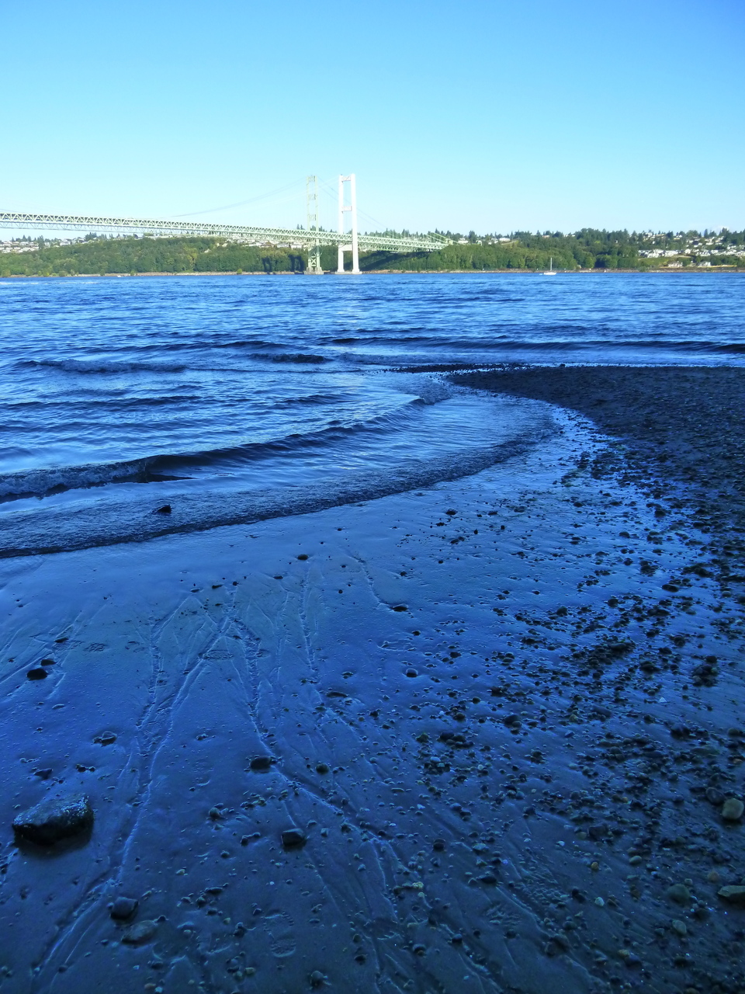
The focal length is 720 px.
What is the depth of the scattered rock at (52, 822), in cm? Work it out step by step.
Edge pixels: (15, 834), (91, 807)
True size ≈ 24.4 cm
Apparent size = √((91 − 15)² + (834 − 807)²) = 81 px
Distance = focal length × true size ÷ apparent size = 720 × 24.4 ÷ 81 = 216.9 cm
